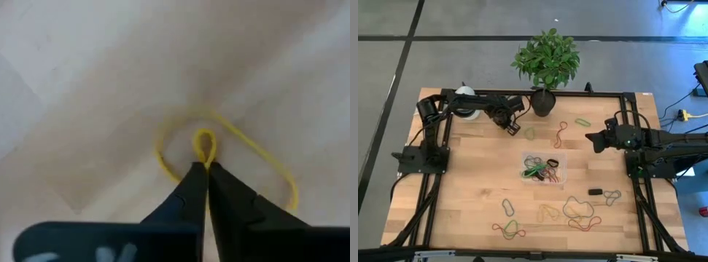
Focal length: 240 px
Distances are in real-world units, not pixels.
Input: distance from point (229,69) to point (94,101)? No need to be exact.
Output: ~0.06 m
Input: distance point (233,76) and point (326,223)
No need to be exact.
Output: ~0.08 m
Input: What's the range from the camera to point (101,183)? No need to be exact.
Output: ~0.11 m
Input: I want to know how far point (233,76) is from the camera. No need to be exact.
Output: ~0.09 m
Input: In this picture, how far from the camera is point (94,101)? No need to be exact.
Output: ~0.10 m
